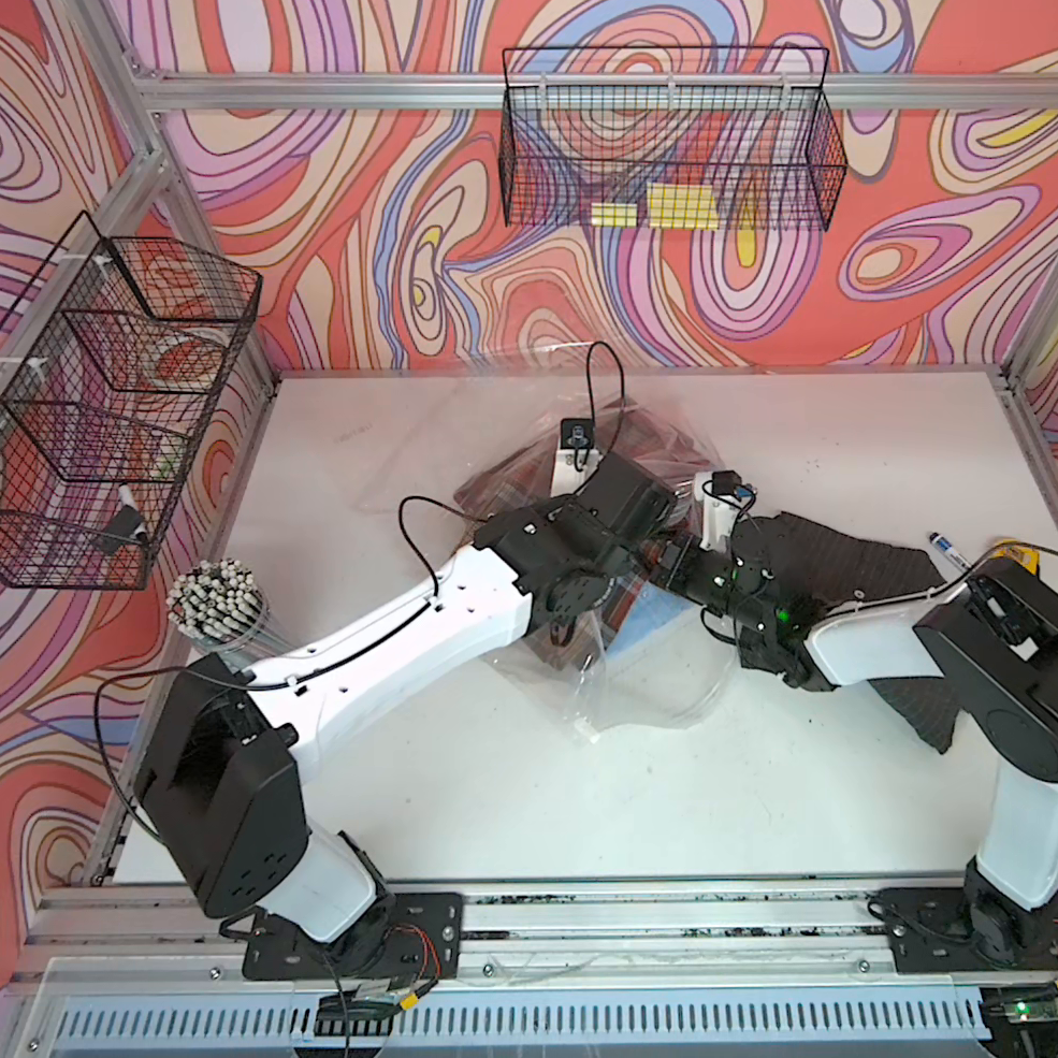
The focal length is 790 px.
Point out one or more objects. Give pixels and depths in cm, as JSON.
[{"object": "bundle of white sticks", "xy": [211, 598], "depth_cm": 77.3}]
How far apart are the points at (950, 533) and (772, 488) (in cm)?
23.3
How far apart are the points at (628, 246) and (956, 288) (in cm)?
49.5
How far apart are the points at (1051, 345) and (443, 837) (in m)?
1.09
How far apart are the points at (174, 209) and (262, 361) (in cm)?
26.9
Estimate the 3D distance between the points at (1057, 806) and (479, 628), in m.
0.41
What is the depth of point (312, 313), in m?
1.19
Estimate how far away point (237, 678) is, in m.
0.45
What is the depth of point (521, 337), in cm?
122.3
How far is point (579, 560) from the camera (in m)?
0.56
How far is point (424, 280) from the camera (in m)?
1.14
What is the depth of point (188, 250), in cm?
83.8
